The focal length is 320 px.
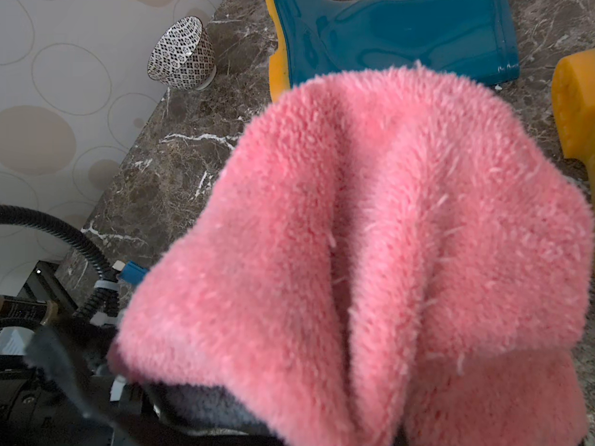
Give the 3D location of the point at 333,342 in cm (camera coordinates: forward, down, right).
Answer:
(7.0, 2.5, 0.9)

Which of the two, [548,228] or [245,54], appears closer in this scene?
[548,228]

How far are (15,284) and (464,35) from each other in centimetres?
79.7

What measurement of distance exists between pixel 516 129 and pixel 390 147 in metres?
0.032

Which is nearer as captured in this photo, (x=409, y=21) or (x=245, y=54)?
(x=409, y=21)

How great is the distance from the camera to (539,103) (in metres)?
0.272

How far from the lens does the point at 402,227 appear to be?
71 millimetres

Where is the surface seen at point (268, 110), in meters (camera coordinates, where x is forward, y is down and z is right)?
(0.086, -0.027, -0.007)

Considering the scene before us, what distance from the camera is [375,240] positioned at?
74mm

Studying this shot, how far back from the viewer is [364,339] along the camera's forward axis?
6.8 cm

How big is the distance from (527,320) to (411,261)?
3.2cm

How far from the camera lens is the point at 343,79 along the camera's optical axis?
0.087 m

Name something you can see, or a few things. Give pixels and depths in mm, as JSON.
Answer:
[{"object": "cloth", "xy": [370, 247], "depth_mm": 74}]

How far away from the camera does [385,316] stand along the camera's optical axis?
0.222ft

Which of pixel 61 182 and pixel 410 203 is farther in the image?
pixel 61 182

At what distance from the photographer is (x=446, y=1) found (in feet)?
1.071

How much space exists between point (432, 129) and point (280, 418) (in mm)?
69

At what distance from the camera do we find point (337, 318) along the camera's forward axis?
0.240ft
